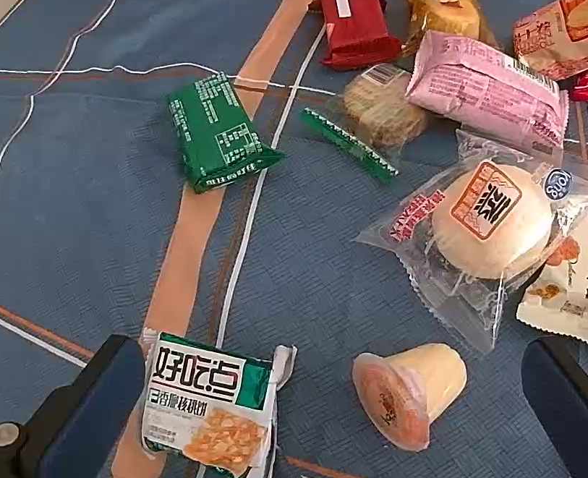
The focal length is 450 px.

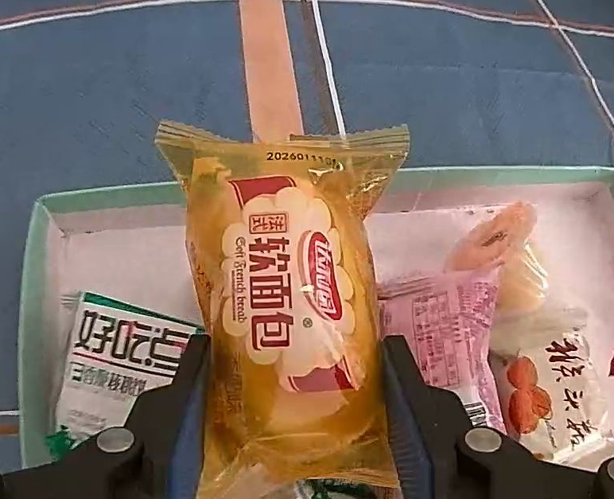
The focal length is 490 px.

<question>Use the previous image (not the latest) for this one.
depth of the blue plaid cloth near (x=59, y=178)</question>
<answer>273 mm</answer>
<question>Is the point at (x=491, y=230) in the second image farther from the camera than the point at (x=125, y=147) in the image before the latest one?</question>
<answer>no</answer>
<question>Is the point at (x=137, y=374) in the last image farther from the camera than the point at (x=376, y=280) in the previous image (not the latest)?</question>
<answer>no</answer>
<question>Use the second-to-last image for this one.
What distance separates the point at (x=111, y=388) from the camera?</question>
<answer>88 mm</answer>
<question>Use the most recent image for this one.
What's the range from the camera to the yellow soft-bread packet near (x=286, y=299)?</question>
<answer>102 mm</answer>
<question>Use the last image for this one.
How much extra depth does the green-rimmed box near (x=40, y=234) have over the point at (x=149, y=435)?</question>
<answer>89 mm</answer>
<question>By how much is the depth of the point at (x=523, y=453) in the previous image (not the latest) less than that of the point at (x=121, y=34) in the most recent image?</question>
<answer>79 mm</answer>
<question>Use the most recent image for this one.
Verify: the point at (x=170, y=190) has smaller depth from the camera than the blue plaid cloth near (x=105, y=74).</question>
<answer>yes</answer>
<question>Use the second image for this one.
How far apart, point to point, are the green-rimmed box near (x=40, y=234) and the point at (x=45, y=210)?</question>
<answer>10 mm</answer>
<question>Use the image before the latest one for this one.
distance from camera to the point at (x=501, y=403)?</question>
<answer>175 mm</answer>
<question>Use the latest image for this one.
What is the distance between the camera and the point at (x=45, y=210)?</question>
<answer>172 mm</answer>
